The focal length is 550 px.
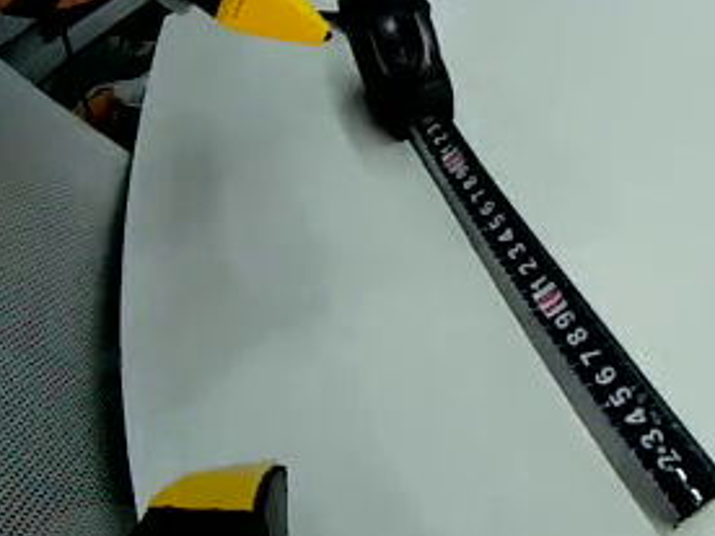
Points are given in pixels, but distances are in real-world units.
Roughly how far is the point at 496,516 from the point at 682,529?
6.7 cm

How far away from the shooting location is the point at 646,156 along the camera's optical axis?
0.244 m

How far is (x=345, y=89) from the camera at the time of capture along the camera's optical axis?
36.2 cm

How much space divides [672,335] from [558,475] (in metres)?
0.074

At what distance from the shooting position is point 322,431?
0.752 feet

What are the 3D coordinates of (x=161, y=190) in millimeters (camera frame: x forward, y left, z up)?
(374, 143, 50)

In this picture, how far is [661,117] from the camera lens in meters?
0.254

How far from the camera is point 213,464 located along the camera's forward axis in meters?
0.240

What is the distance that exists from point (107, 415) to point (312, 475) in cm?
15.5

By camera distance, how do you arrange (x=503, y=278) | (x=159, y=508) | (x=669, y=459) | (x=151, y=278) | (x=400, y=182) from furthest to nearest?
(x=151, y=278), (x=400, y=182), (x=503, y=278), (x=669, y=459), (x=159, y=508)

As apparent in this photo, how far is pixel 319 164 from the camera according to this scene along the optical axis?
32.5 centimetres

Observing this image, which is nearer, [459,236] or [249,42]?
[459,236]

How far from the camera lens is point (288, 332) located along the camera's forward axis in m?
0.264

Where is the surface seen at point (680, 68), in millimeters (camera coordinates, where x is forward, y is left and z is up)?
(271, -187, 120)

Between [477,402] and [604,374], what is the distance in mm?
53

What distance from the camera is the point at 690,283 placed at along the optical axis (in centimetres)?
20.1

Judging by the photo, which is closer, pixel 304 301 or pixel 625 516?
pixel 625 516

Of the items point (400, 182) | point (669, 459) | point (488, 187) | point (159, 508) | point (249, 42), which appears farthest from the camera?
point (249, 42)

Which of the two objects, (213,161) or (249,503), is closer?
(249,503)

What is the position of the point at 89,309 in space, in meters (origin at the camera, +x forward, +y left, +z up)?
(0.337, 0.183, -0.030)

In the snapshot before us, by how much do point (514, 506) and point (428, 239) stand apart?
0.131m

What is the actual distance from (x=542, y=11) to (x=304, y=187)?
0.691ft

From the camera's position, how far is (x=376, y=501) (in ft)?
0.668
